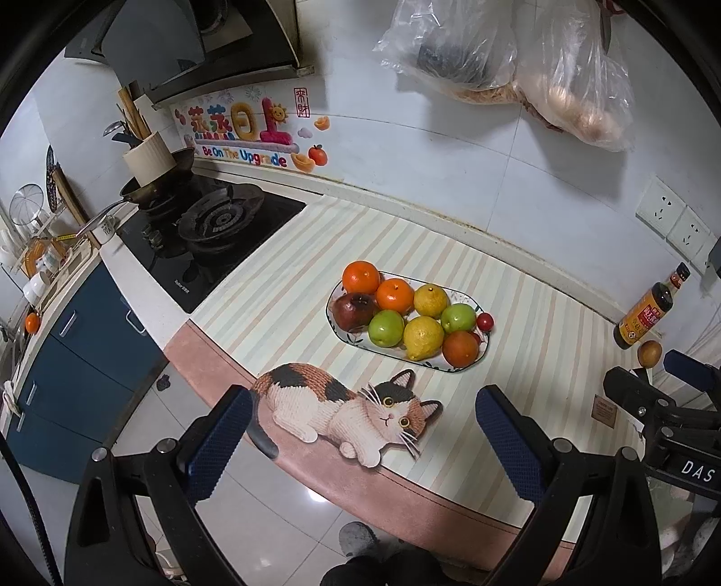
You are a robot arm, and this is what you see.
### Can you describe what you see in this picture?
I see a kitchen counter with a plate of assorted fruit, a cat-shaped mat, a bottle of sauce and a stove, with my gripper at the bottom of the view.

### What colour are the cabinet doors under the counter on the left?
The cabinet doors are dark blue.

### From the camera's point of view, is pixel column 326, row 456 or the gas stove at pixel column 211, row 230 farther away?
the gas stove at pixel column 211, row 230

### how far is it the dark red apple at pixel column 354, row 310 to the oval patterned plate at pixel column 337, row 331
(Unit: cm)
4.8 cm

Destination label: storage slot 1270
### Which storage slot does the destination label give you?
The label gives storage slot 1270.

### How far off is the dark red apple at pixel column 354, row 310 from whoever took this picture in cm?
41.3 cm

